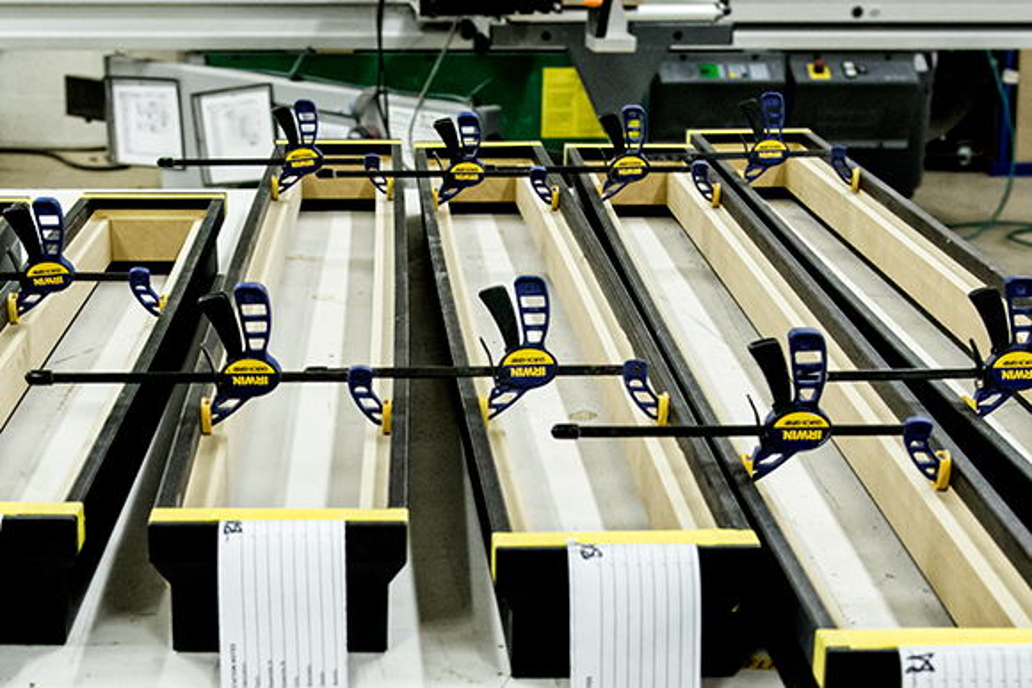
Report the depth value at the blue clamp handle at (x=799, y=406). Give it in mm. 1715 millimeters.
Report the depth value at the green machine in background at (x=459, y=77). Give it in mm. 3785 millimeters.
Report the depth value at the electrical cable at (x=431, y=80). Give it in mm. 3733 millimeters.
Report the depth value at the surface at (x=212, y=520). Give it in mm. 1642 millimeters.
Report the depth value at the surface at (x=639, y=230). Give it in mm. 2695 millimeters.
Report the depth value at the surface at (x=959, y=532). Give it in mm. 1739 millimeters.
